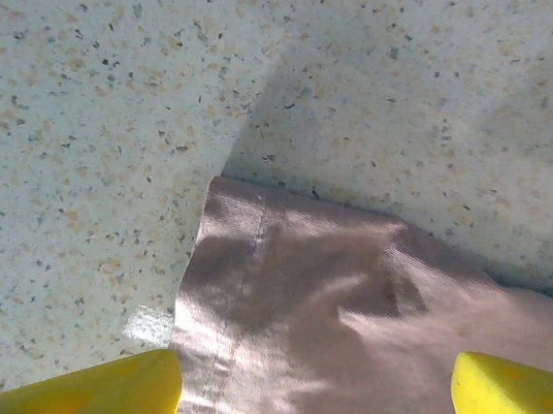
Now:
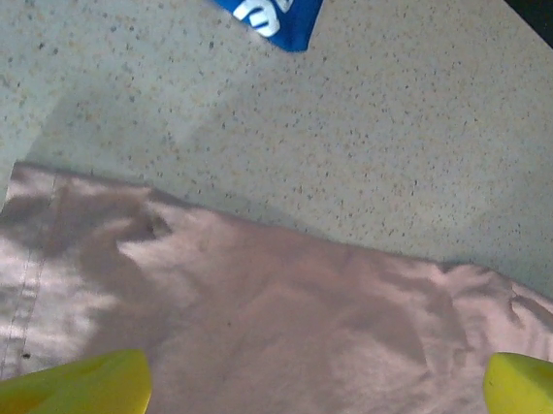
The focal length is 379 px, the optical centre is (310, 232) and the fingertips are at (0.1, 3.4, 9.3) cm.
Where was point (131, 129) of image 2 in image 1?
[383, 113]
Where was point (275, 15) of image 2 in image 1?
out of view
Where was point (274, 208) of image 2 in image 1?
out of view
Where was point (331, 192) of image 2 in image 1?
out of view
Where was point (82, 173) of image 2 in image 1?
[300, 192]
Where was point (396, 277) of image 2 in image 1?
out of view
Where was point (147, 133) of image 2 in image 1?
[409, 120]
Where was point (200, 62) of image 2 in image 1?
out of view
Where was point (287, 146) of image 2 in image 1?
out of view
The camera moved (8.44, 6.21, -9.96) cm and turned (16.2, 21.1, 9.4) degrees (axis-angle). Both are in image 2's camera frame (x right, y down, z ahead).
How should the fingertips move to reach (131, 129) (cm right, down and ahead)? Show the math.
In image 1: (383, 113)
Lens distortion: small
Without the rotation = (383, 113) rotated by (-16.2, -21.1, -9.4) degrees = (230, 226)
Disparity in x = 230 - 131 = 99 px
Pixels from centre = 230 - 310 = -80 px
Depth = (focal length * move right - pixels from centre * move ahead) / disparity = (379 * 8.44 - (-80) * (-9.96)) / 99 = (3198.76 - 796.8) / 99 = 2401.96 / 99 = 24.3 cm
Right of the camera = (x - centre x) * depth / focal length = (131 - 310) * 24.3 / 379 = -11.5 cm
Down from the camera = (y - centre y) * depth / focal length = (129 - 232) * 24.3 / 379 = -6.6 cm
Offset = (right, down, depth) - fingertips = (-11.5, -6.6, 24.3) - (0.1, 3.4, 9.3) = (-11.6, -10.0, 15.0) cm
Between the fingers? no
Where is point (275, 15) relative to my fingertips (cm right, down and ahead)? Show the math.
In image 1: out of view, so can't triangulate
Estimated depth ≈ 27.4 cm
Right of the camera ≈ -2.6 cm
Down from the camera ≈ -15.9 cm
Offset = (right, down, depth) - fingertips = (-2.6, -15.9, 27.4) - (0.1, 3.4, 9.3) = (-2.7, -19.3, 18.1) cm
Between the fingers? no
